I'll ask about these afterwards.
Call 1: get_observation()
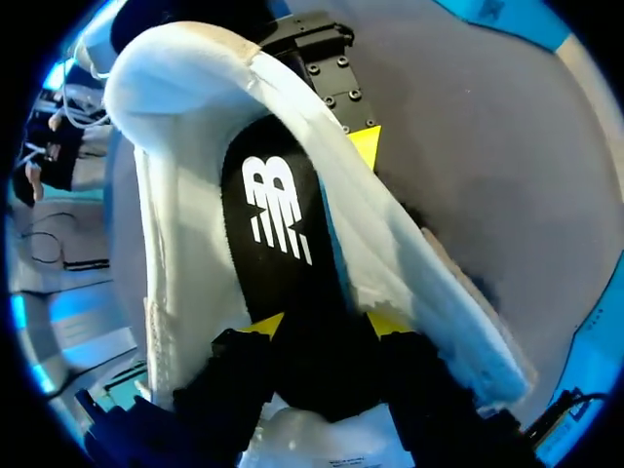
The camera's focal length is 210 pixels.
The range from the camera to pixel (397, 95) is 11.6 cm.
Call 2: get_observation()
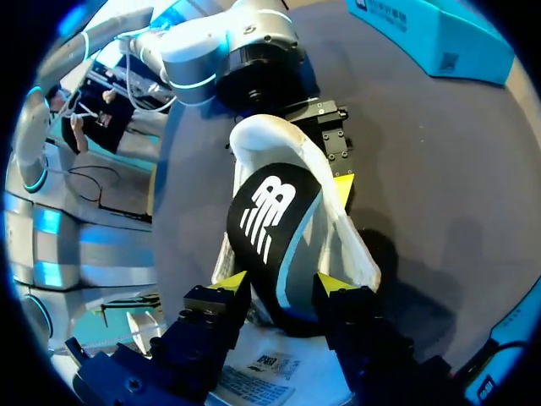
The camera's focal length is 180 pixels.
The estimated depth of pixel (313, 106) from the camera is 14.3 cm.
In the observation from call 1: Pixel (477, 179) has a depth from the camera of 10.9 cm.
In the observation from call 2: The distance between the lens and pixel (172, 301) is 28.7 cm.
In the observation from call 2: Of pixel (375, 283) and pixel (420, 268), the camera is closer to pixel (375, 283).
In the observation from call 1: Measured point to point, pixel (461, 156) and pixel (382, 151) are 5.8 cm apart.
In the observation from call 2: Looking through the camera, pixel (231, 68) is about 9.5 cm away.
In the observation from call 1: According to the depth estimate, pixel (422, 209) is 11.8 cm from the camera.
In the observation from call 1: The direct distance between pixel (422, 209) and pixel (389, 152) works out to 4.2 cm.
